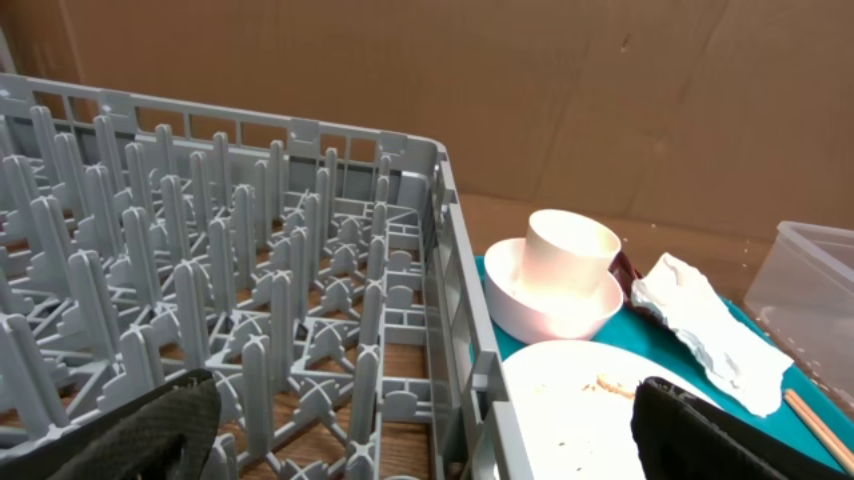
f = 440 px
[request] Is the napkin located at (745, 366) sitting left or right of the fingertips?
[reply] Right, judging by the image.
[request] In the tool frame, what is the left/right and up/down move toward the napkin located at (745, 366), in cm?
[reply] Go 26.1 cm right and 17.5 cm down.
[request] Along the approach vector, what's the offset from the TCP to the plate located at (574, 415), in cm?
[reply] Roughly 14.2 cm.
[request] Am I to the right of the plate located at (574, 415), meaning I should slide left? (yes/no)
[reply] no
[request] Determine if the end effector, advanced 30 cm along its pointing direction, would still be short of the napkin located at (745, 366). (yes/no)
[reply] no
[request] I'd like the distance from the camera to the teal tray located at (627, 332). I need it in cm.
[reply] 39.7 cm from the camera.
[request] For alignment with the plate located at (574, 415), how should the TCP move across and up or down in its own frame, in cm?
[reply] Move 10.1 cm right and 16.5 cm down.
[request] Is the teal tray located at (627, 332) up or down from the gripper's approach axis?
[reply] Go down.
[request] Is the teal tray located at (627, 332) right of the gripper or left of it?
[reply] I'm going with right.
